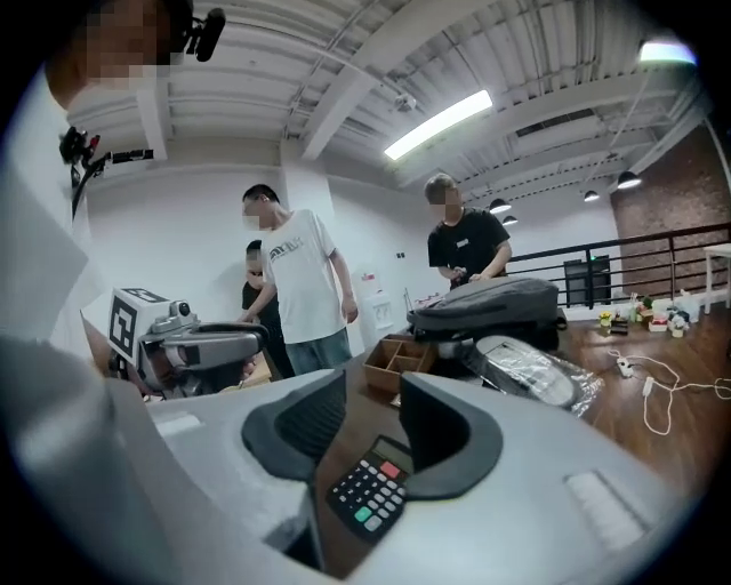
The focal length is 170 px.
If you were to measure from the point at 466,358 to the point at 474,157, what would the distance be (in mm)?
3610

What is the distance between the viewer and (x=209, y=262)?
4.170 ft

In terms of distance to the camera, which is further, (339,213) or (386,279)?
(386,279)

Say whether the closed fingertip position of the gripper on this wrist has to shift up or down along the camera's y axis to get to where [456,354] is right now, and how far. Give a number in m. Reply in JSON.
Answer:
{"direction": "down", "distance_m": 0.124}

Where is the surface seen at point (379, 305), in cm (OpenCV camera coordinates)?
(14.3, 19.8, 201.8)

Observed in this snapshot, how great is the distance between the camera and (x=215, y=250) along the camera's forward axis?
4.285ft

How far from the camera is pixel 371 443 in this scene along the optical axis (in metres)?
0.290

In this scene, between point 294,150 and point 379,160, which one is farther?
point 379,160

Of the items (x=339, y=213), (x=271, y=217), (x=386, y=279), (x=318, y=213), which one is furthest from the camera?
(x=386, y=279)

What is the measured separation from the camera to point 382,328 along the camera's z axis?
2.034 metres

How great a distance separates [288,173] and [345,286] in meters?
1.531

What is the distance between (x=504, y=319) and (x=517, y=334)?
0.170ft

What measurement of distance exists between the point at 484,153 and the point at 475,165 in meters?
0.368

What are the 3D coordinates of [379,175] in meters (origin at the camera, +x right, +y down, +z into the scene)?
(0.196, -1.835, 2.496)

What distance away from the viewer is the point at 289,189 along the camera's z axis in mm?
1518

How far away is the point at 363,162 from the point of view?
2.317 m

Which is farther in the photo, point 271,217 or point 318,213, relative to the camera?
point 318,213

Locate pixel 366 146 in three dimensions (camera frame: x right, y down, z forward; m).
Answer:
(-0.021, -1.949, 1.978)

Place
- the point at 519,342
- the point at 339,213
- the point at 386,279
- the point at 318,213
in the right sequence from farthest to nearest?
1. the point at 386,279
2. the point at 339,213
3. the point at 318,213
4. the point at 519,342

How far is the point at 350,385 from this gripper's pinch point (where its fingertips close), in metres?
0.498

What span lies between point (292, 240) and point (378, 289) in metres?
1.421

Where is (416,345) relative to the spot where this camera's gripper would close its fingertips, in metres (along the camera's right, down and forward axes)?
(0.149, 0.113, 0.374)

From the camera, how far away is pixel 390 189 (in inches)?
103.73

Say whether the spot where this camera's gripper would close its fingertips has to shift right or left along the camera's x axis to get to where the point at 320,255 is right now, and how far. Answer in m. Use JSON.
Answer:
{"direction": "left", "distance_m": 0.233}

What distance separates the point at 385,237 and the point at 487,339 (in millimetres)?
2375

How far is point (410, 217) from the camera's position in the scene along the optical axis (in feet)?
9.687

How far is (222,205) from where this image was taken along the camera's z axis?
1.333 meters
